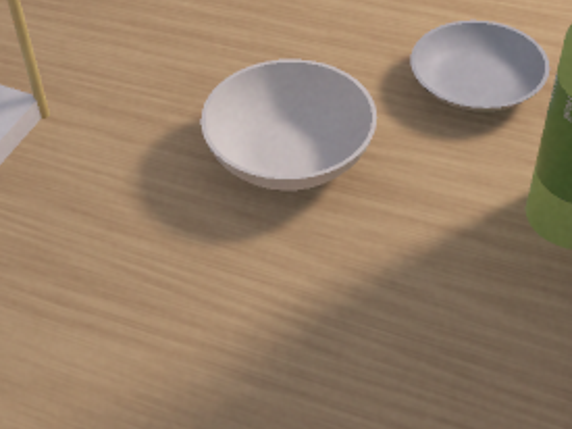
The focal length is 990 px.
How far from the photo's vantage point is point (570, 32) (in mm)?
542

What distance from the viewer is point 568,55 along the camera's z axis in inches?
21.28

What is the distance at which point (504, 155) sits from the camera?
0.68 m

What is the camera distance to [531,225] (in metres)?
0.64

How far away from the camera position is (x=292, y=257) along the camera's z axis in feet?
2.06

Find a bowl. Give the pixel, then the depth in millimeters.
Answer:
[479,65], 740 millimeters

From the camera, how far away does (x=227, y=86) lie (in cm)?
68.9

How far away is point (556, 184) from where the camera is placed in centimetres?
59.8

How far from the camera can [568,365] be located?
0.57 m
